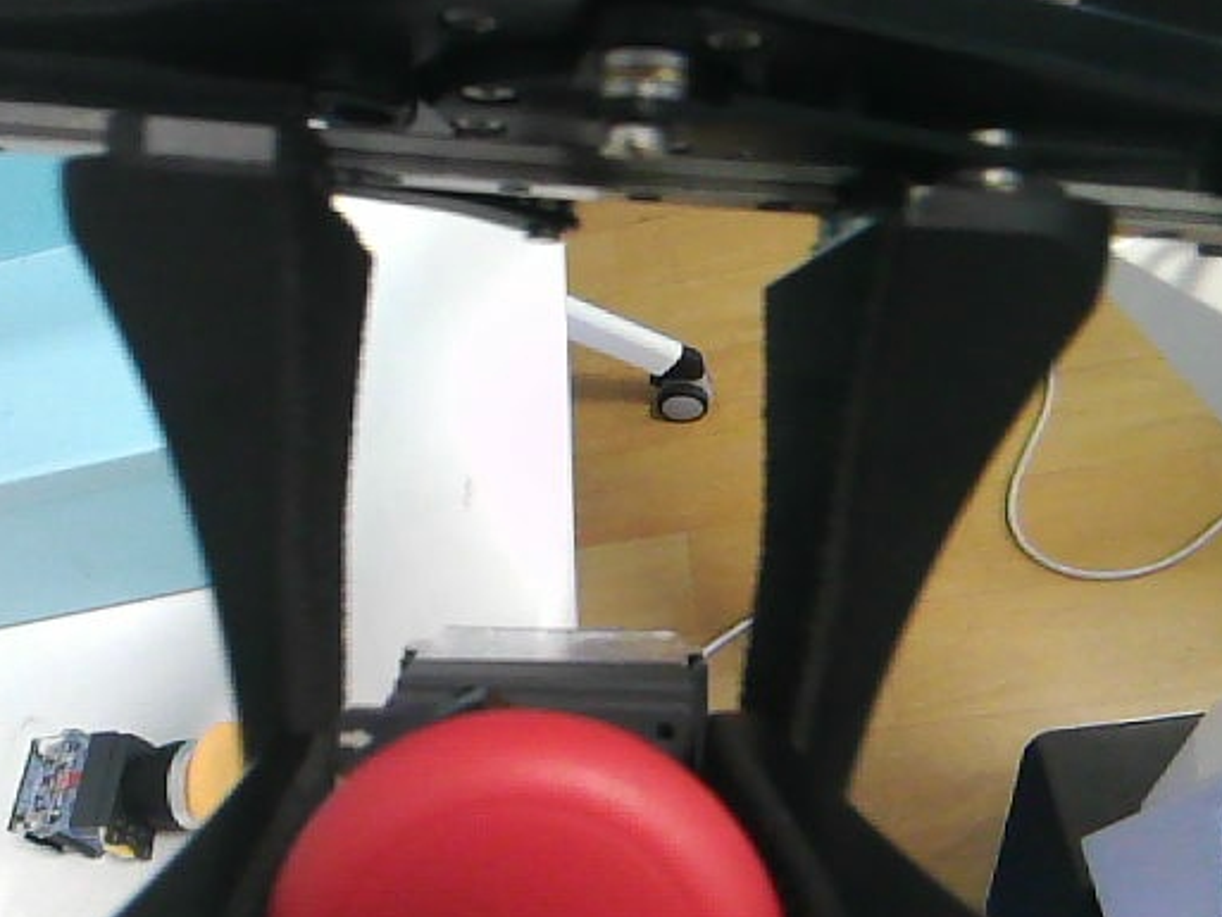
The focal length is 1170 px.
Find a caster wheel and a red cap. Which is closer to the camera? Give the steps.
Caster wheel: at (682, 401), depth ~ 143.8 cm
Red cap: at (527, 906), depth ~ 7.8 cm
Comparison: 7.8 < 143.8
Closer: red cap
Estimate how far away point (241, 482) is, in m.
0.117
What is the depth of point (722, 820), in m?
0.083
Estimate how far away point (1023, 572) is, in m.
1.224
